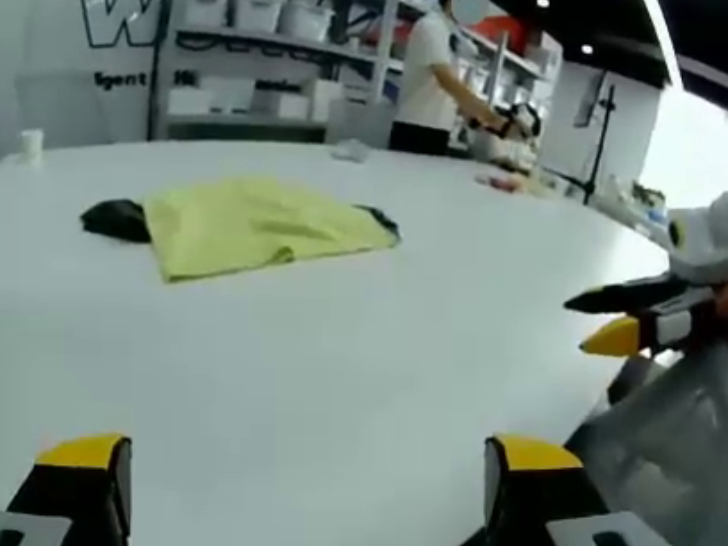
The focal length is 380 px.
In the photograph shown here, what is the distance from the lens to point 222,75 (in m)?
2.376

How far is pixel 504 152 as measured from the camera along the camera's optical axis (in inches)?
84.64

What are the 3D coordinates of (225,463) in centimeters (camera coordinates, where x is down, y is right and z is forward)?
(12.5, -8.7, 21.4)

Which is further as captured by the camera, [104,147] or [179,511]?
[104,147]

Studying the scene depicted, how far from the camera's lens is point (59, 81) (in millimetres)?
843

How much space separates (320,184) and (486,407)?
64.4 cm

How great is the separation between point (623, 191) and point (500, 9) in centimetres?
264.0

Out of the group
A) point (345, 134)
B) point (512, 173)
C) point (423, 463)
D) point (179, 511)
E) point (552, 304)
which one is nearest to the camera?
point (179, 511)

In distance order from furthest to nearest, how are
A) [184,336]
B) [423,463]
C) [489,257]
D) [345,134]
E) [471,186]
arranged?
[345,134], [471,186], [489,257], [184,336], [423,463]

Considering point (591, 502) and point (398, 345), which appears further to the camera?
point (398, 345)

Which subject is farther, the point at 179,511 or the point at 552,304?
the point at 552,304

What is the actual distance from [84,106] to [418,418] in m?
1.430

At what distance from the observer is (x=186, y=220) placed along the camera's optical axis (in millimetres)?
475

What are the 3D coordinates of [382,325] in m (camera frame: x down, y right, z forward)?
(0.056, 0.020, 0.400)

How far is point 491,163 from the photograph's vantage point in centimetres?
210.9

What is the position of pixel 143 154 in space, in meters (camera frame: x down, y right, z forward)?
(-0.312, -0.562, 0.828)

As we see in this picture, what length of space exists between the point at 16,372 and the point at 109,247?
238 millimetres

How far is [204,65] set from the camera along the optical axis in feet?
7.399

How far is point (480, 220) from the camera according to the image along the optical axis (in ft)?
2.865

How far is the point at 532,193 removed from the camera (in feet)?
4.792

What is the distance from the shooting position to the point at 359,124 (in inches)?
91.62

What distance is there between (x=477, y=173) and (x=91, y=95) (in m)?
1.588

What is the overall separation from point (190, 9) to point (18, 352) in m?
2.183
